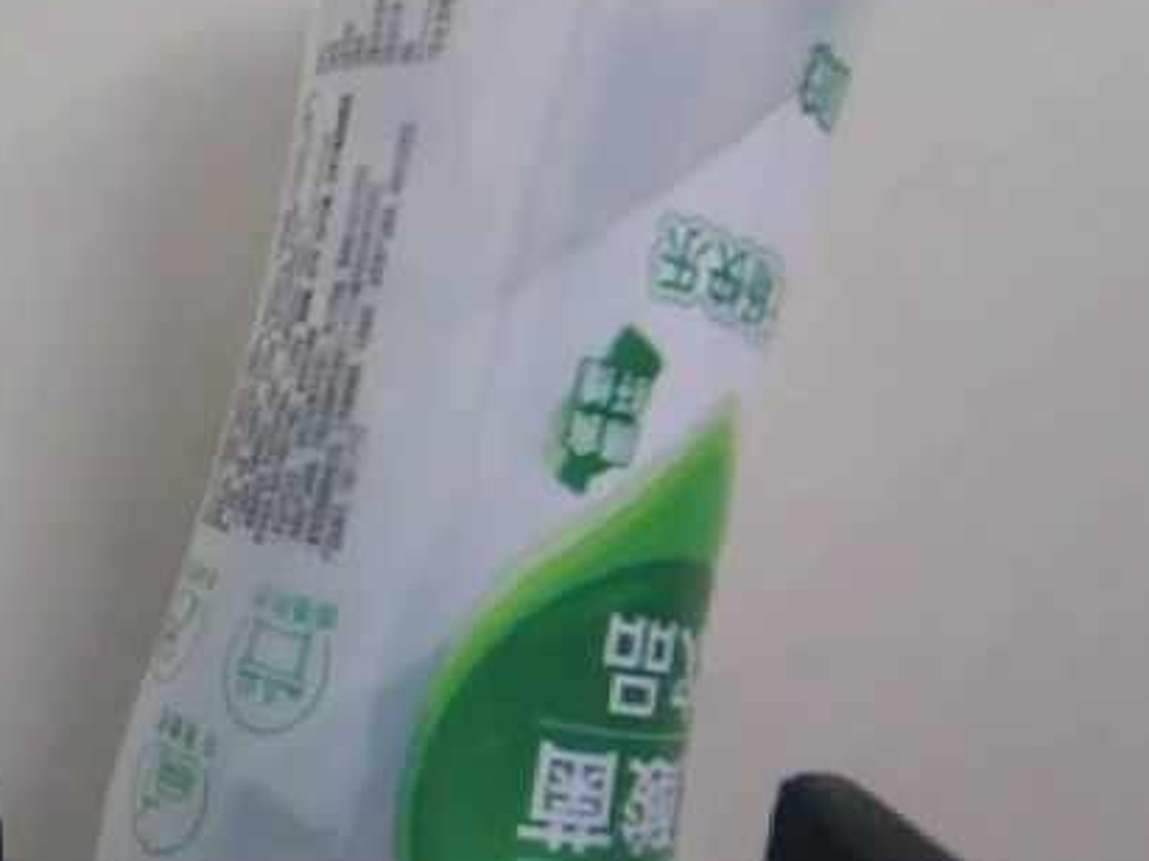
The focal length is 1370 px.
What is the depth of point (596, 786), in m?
0.13
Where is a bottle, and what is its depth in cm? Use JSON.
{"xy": [468, 577], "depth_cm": 12.9}
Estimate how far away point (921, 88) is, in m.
0.18
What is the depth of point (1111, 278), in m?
0.18
